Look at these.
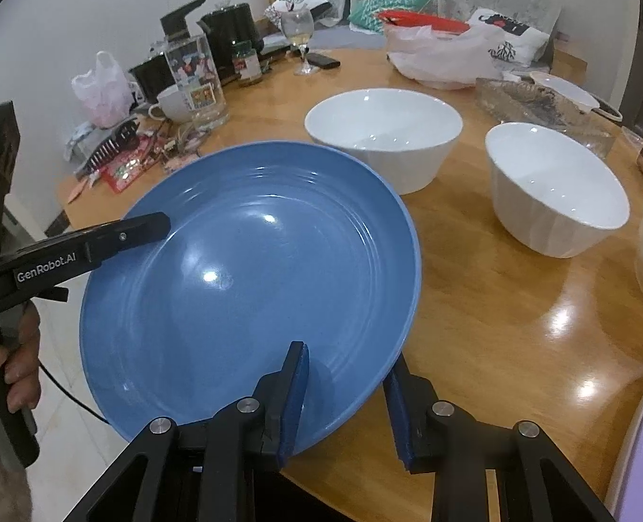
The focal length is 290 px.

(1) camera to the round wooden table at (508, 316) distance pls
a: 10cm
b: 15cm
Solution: b
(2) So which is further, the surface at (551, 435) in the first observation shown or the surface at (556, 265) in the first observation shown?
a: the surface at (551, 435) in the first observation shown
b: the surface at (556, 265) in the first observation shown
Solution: b
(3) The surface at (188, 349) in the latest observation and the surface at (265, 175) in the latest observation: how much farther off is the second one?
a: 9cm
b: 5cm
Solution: b
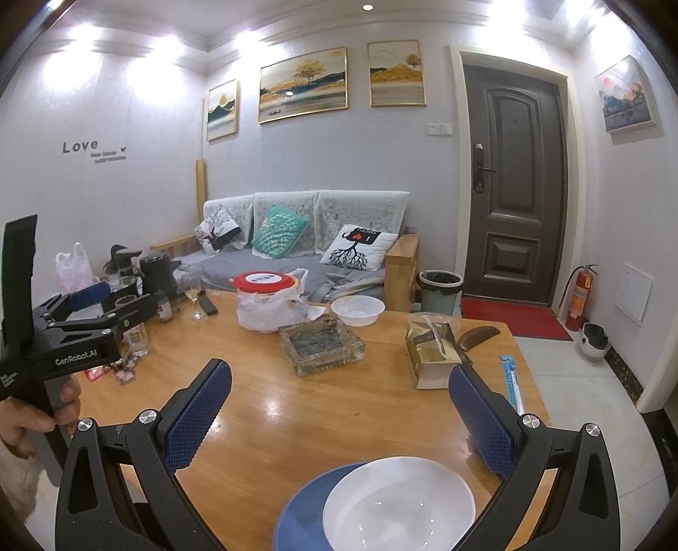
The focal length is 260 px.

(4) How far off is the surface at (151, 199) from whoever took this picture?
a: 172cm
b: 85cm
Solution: a
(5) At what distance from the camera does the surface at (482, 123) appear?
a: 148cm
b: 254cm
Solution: a
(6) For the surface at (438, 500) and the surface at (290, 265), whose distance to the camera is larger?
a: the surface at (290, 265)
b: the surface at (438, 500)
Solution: a
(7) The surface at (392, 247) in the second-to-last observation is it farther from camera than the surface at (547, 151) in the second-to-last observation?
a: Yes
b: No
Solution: b
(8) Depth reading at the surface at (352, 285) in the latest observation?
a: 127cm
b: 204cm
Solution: a
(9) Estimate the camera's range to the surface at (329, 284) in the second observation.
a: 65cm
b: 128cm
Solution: b
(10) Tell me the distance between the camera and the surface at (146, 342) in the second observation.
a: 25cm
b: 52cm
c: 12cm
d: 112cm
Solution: b
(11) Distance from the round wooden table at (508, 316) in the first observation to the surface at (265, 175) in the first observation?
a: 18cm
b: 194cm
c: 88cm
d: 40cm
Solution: a
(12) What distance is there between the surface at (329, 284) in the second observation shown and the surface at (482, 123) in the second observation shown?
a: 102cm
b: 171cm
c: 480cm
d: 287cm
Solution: b
